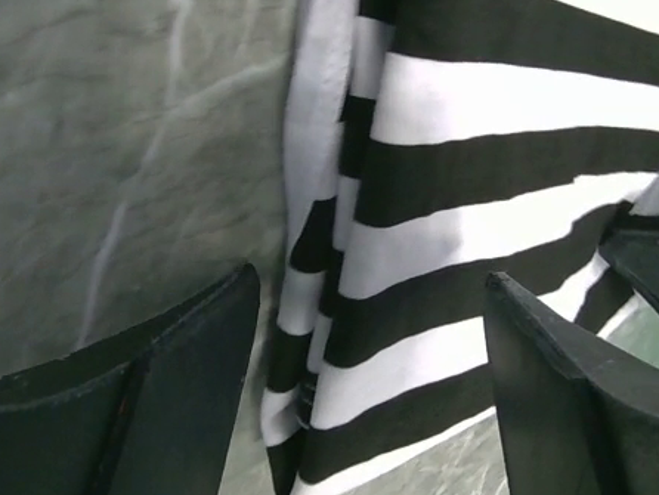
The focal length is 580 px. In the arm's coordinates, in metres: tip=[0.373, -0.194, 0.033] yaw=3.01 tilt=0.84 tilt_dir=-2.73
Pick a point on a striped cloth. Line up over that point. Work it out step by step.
Striped cloth: pixel (534, 33)
Spot straight below the gripper: (366, 282)
Error right in the image ≈ 0.055 m
Error up in the image ≈ 0.057 m
Image right, in the arm's axes = (cos(yaw), sin(yaw)) = (cos(3.01), sin(3.01)) = (-0.991, 0.131)
Image up, in the arm's axes = (-sin(yaw), cos(yaw)) = (-0.131, -0.991)
Move = error right × image right + error up × image up = 0.055 × (-0.991, 0.131) + 0.057 × (-0.131, -0.991) = (-0.062, -0.049) m
Goal = tip + move = (0.373, -0.194) + (-0.062, -0.049) = (0.311, -0.243) m
Length of the move = √((-0.062)² + (-0.049)²) = 0.079 m
Already lined up (within 0.02 m)? 0.079 ≥ 0.02, so no
